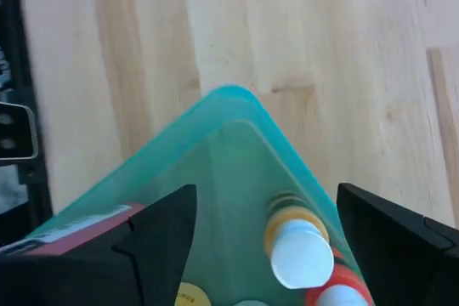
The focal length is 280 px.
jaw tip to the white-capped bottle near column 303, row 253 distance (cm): 3.0
